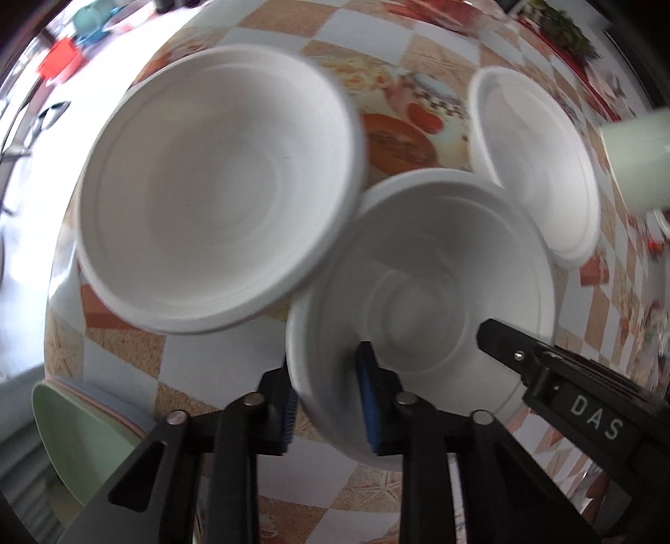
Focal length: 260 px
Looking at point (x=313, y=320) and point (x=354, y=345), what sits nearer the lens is point (x=313, y=320).
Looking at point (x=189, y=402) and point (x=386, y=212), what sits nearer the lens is point (x=386, y=212).
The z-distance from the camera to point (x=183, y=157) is 113 mm.
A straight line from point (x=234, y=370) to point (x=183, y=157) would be 120 mm long.
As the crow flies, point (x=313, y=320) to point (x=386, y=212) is 50 mm.
